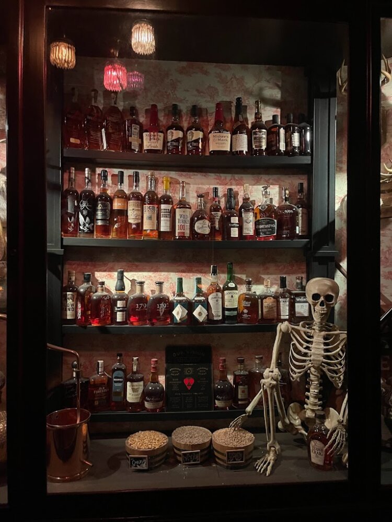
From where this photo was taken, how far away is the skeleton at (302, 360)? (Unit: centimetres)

about 215 cm

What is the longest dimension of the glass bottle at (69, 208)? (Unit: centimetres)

about 30 cm

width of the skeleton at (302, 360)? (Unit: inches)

about 12 in

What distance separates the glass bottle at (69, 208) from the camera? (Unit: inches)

about 87 in

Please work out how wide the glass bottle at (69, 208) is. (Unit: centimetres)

about 7 cm

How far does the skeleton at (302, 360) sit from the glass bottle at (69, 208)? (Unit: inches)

about 47 in

